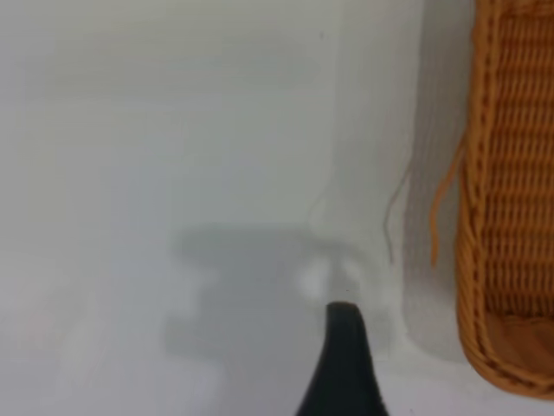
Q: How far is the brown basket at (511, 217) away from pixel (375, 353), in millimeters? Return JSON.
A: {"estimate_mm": 139}
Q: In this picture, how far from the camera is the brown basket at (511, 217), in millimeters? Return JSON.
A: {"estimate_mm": 384}
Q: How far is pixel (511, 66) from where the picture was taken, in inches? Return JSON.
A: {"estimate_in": 15.3}
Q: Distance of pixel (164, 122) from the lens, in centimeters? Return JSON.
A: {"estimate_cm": 41.0}
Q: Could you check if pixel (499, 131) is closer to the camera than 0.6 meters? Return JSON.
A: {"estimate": true}
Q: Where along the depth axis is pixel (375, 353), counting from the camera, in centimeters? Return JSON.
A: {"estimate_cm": 38.9}
